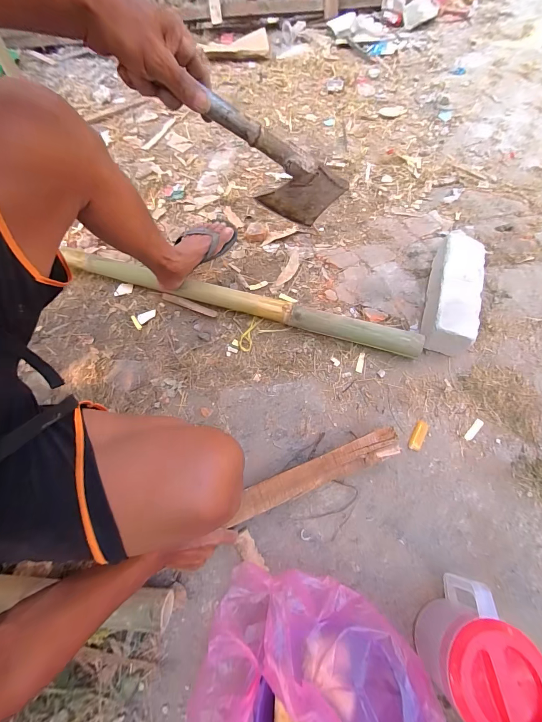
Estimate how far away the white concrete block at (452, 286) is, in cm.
79.7
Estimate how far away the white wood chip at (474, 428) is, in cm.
69.8
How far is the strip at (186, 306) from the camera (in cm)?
88.7
